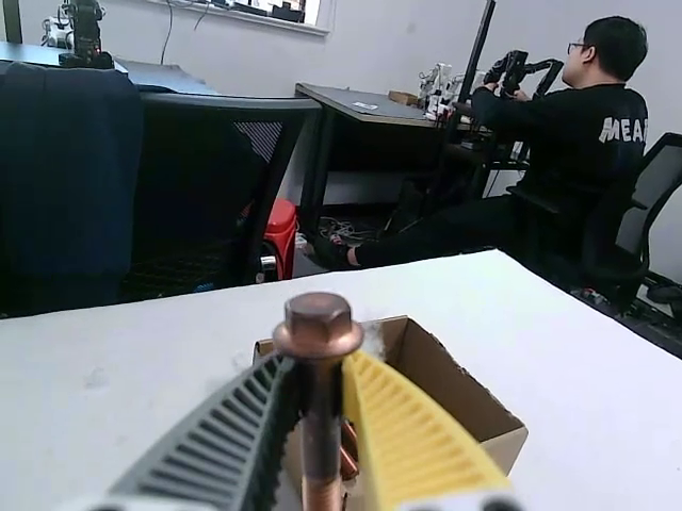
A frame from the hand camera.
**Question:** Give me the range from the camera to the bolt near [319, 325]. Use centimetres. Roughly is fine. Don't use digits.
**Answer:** twelve centimetres

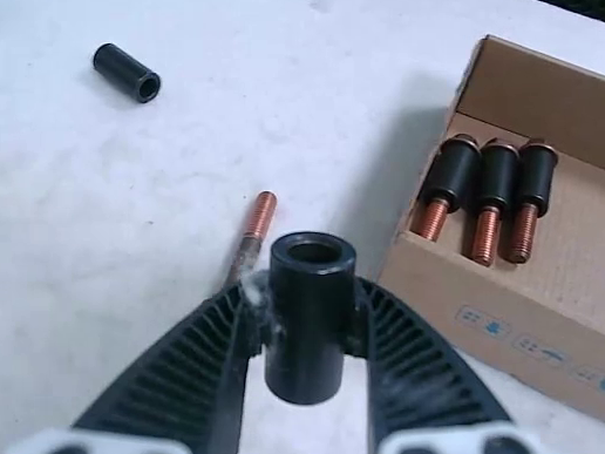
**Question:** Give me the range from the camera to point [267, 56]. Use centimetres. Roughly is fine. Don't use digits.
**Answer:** thirty centimetres

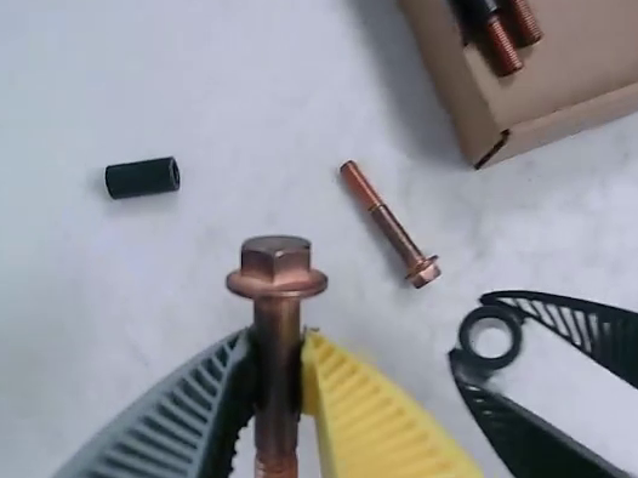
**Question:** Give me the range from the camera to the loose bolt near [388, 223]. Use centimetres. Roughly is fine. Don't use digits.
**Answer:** twenty-seven centimetres

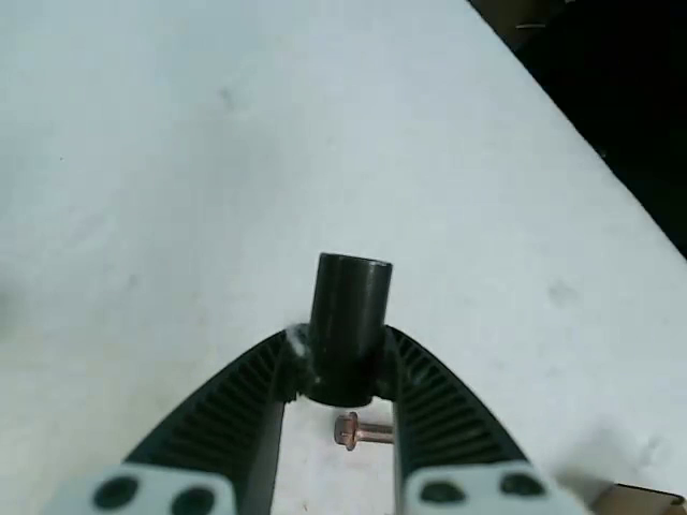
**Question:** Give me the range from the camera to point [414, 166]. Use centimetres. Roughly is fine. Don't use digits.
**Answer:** thirty centimetres

